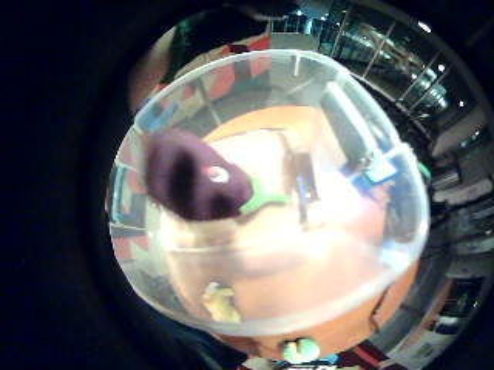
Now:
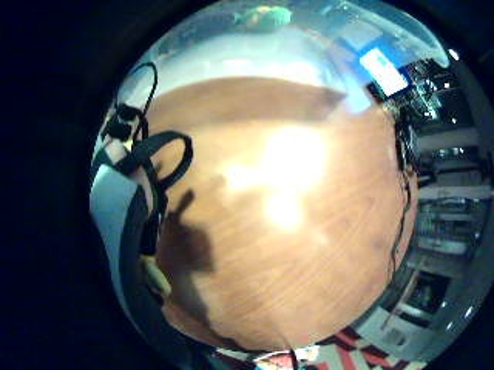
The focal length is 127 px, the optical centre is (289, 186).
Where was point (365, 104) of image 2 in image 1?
[347, 217]
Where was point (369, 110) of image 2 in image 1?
[352, 220]
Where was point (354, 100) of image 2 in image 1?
[332, 225]
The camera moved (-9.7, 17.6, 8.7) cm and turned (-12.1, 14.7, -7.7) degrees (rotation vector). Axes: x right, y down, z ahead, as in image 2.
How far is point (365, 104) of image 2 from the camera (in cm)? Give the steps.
Match in image 1: (347, 217)
Lens distortion: too large to triangulate
Depth by eye ≈ 17.7 cm
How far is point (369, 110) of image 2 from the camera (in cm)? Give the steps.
Match in image 1: (352, 220)
Lens distortion: too large to triangulate
Depth by eye ≈ 18.1 cm
